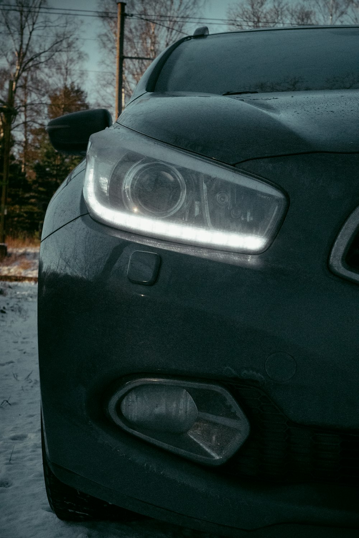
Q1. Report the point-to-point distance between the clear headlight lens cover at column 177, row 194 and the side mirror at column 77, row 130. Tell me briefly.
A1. ~0.78 m

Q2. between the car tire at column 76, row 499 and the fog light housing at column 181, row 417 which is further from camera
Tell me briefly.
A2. The car tire lies farther out.

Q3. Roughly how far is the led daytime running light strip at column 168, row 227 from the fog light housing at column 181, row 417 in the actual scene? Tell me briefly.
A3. They're about 0.42 m apart.

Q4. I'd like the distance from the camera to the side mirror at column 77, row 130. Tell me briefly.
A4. Depth: 2.29 m.

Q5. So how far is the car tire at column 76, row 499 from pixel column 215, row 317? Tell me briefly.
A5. Somewhere around 0.69 m.

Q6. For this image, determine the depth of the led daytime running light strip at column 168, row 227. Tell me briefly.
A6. The led daytime running light strip at column 168, row 227 sits about 1.61 m away.

